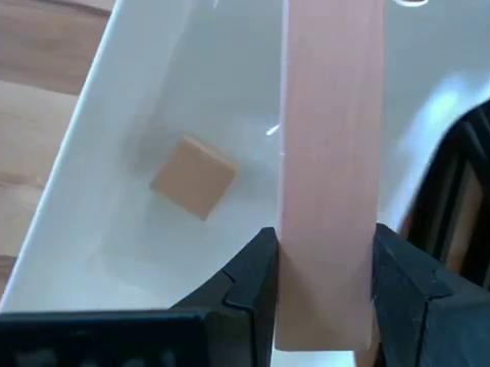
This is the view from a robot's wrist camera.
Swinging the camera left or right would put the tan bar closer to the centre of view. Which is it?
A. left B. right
B.

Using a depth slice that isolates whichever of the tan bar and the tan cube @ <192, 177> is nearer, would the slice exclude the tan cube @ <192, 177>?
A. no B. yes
B.

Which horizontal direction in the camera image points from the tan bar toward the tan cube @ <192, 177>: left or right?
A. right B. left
B.

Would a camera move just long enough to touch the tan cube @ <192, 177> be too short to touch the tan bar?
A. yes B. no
B.

